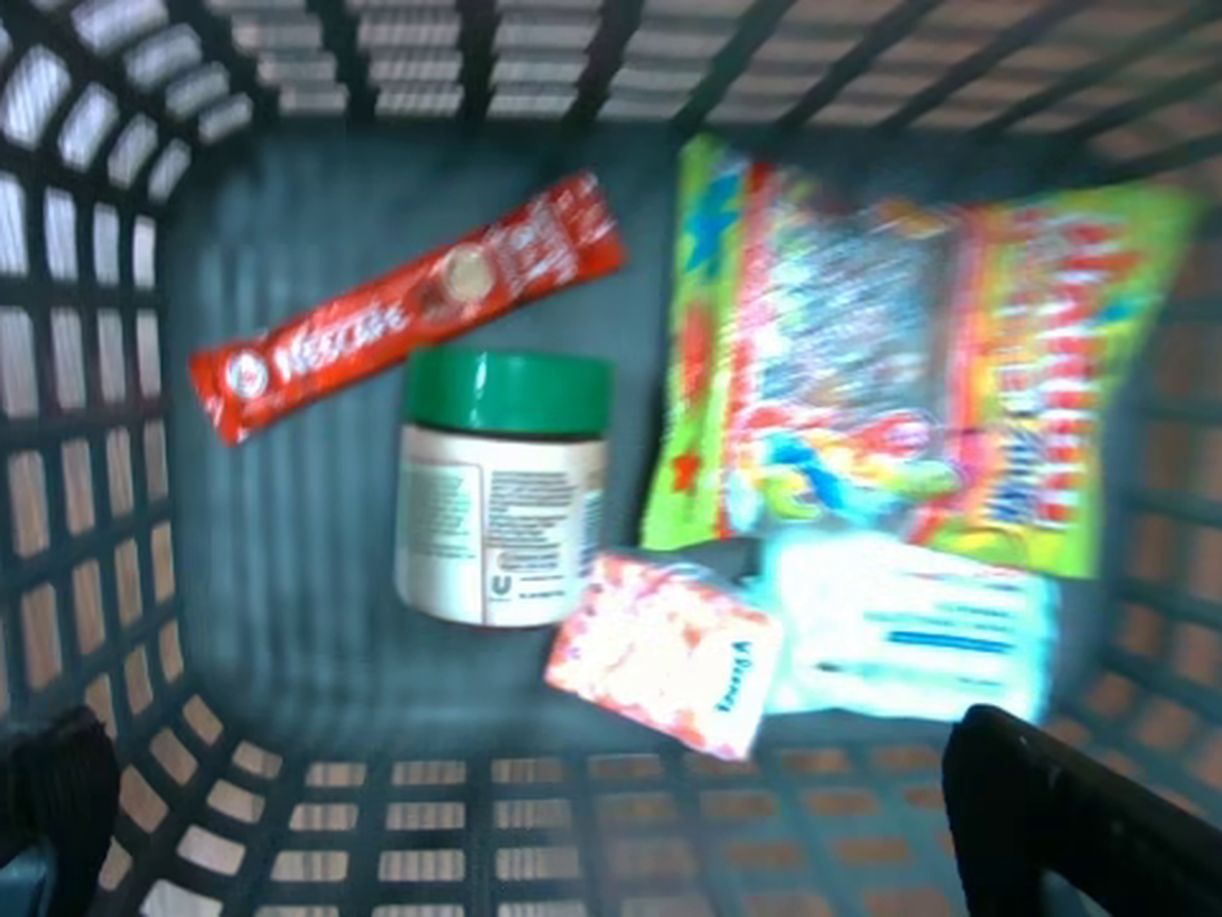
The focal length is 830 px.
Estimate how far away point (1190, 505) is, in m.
0.287
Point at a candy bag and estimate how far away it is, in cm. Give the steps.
Pixel: (1073, 253)
Endpoints: (1015, 564), (1084, 191)
Size in the image = √((1084 - 1015)² + (564 - 191)²) = 379 px
Actual size ≈ 13.6 cm
Distance = focal length · actual size / size in the image = 830 · 13.6 / 379 = 29.8 cm
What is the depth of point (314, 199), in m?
0.284
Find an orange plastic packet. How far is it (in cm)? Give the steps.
Pixel: (551, 245)
Endpoints: (201, 402), (609, 215)
Size in the image = √((609 - 201)² + (402 - 215)²) = 449 px
Actual size ≈ 15.5 cm
Distance = focal length · actual size / size in the image = 830 · 15.5 / 449 = 28.7 cm
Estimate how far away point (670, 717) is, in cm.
28.7
